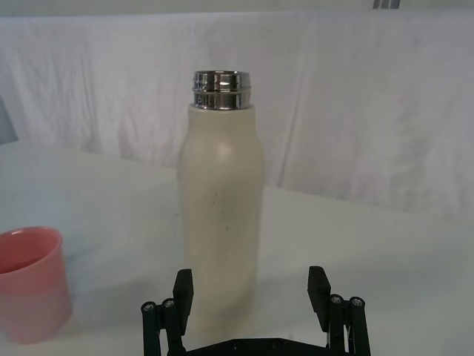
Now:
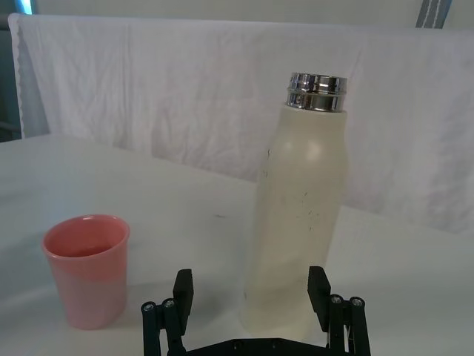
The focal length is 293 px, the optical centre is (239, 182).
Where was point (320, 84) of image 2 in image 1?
[220, 82]
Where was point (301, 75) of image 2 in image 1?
[200, 74]
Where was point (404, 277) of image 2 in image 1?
[357, 261]
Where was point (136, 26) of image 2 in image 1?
[90, 24]
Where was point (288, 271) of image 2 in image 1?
[217, 270]
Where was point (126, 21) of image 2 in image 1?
[79, 19]
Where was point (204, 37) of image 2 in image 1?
[159, 32]
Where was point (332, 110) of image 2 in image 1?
[237, 107]
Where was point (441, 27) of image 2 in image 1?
[396, 6]
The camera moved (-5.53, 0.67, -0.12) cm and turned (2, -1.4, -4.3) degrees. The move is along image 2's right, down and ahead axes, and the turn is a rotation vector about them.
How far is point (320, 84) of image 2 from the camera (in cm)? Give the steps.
Match in image 1: (220, 82)
Lens distortion: small
Corrected for the turn = (220, 82) rotated by (-2, 1.4, 4.3) degrees = (234, 93)
Disparity in x = 234 - 320 = -86 px
Pixels from centre = 234 - 239 = -5 px
Depth = (focal length * move right - pixels from centre * move ahead) / disparity = (293 * (-5.53) - (-5) * (-0.12)) / (-86) = (-1620.29 - 0.6) / (-86) = -1620.89 / (-86) = 18.8 cm
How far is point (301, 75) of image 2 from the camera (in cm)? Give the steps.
Match in image 1: (200, 74)
Lens distortion: small
Corrected for the turn = (200, 74) rotated by (-2, 1.4, 4.3) degrees = (215, 83)
Disparity in x = 215 - 301 = -86 px
Pixels from centre = 215 - 239 = -24 px
Depth = (focal length * move right - pixels from centre * move ahead) / disparity = (293 * (-5.53) - (-24) * (-0.12)) / (-86) = (-1620.29 - 2.88) / (-86) = -1623.17 / (-86) = 18.9 cm
